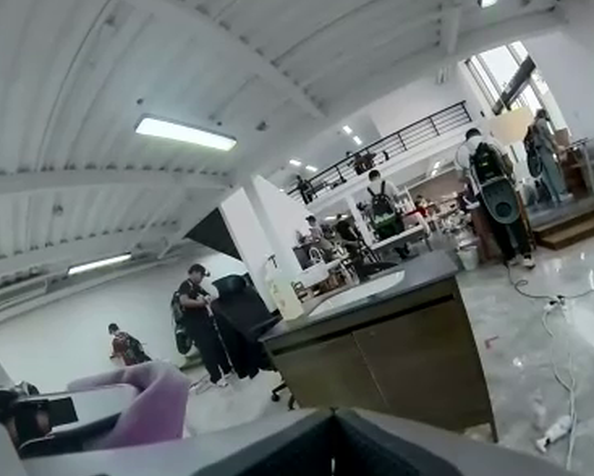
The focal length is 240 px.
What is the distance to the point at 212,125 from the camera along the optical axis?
2.968m

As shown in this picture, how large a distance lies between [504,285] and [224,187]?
4271mm

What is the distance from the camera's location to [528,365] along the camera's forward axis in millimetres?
836

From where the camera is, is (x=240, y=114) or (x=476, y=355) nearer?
(x=476, y=355)

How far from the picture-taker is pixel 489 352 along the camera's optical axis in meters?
1.128

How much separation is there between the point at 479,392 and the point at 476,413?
0.352ft

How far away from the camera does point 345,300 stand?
3.559 ft

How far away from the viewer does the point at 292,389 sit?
939 mm

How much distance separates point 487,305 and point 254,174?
3.820m

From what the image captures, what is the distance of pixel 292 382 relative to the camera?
936 mm

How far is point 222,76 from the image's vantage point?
2.297m

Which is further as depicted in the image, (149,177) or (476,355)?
(149,177)

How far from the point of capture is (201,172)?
391.3cm

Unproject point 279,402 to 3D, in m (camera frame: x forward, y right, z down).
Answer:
(1.827, -0.196, 1.409)

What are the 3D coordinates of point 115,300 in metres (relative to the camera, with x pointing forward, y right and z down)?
(4.475, -3.793, 1.111)

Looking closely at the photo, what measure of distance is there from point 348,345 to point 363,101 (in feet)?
11.505

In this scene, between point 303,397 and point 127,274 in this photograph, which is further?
point 127,274

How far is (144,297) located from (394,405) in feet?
18.507

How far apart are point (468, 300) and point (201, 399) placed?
3517 mm

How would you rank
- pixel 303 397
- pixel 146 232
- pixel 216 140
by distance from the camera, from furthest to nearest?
pixel 146 232 → pixel 216 140 → pixel 303 397

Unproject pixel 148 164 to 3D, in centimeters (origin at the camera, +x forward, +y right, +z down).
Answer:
(301.8, -191.6, -99.4)

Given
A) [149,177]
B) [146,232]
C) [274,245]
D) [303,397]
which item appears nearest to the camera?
[303,397]

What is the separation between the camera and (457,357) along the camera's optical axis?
636mm
